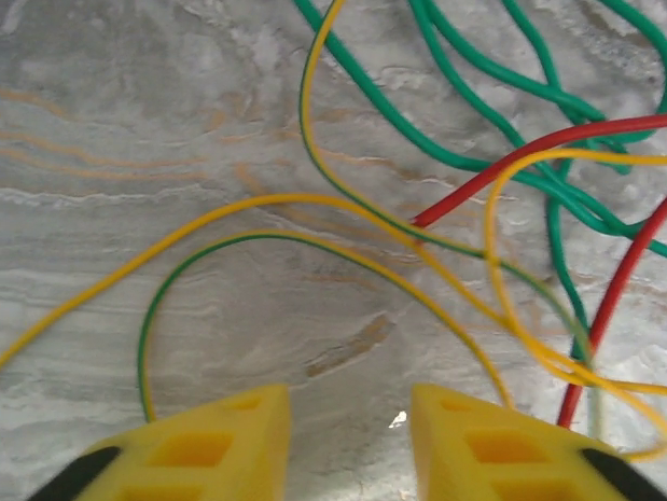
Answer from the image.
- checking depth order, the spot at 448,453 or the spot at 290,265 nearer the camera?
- The spot at 448,453.
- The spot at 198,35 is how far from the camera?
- 9.1 centimeters.
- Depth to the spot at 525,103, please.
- 11.1 centimeters.
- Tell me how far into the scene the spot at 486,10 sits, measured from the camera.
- 10.7 centimeters.
